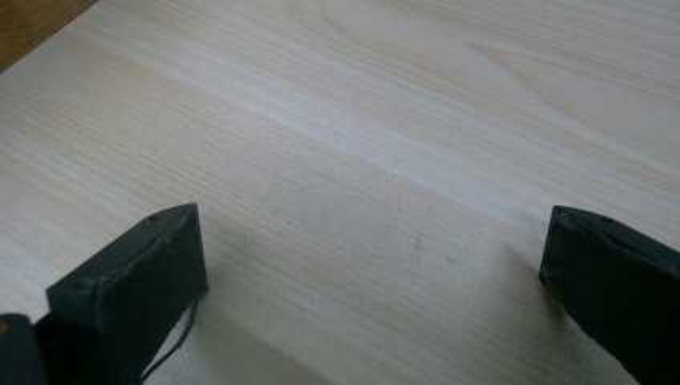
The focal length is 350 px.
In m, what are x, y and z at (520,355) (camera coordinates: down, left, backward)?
(0.045, -0.050, -0.095)

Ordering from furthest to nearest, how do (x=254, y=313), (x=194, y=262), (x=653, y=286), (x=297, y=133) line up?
(x=297, y=133) → (x=254, y=313) → (x=194, y=262) → (x=653, y=286)

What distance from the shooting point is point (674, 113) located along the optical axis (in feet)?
0.426

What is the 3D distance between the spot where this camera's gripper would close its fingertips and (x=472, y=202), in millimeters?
36

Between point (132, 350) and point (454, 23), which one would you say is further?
point (454, 23)

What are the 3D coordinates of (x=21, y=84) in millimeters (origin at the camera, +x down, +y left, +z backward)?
(-45, 131, -143)

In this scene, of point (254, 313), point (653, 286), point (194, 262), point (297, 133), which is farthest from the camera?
point (297, 133)

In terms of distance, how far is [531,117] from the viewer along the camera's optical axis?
130mm

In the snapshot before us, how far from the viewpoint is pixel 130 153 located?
127 millimetres

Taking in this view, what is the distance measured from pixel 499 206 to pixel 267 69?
10.4 centimetres

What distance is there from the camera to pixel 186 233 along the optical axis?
7.7 cm

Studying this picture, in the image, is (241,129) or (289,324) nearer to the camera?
(289,324)

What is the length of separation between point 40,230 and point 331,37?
0.426ft

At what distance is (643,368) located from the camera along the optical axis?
6.3cm

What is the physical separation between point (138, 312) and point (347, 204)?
0.069 m

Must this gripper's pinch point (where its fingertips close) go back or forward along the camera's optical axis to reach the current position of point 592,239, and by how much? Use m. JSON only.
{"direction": "back", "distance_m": 0.041}

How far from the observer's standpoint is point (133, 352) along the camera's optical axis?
61mm

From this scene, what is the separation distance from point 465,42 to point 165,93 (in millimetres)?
127

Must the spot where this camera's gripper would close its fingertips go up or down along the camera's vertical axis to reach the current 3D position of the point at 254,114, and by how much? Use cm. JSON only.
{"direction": "up", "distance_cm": 3.6}

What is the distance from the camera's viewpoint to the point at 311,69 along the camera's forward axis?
0.471 feet

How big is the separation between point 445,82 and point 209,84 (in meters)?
0.095

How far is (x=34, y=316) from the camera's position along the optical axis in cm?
9.2

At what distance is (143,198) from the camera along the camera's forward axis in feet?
0.391

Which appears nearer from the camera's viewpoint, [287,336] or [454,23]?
[287,336]

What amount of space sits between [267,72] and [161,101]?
0.043 metres

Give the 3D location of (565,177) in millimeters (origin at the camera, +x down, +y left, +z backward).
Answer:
(-5, -78, -119)

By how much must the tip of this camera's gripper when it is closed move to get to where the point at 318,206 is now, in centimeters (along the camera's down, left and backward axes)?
(-0.2, 1.6, -0.4)
